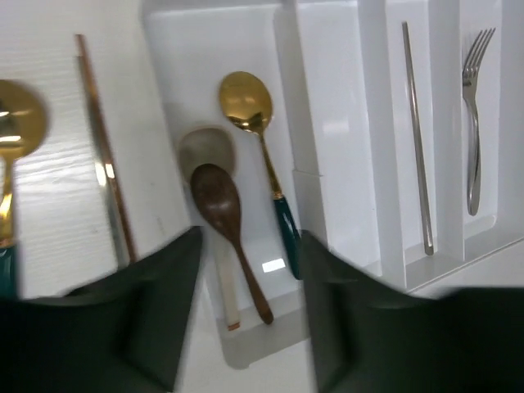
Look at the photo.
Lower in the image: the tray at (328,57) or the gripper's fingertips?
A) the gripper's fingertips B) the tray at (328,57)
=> A
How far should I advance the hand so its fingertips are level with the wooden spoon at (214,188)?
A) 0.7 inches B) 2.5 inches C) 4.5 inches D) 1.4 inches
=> B
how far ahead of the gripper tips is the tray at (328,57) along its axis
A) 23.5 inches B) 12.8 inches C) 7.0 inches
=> C
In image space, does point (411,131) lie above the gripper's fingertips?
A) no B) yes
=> B
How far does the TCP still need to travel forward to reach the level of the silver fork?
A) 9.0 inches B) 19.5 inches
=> A
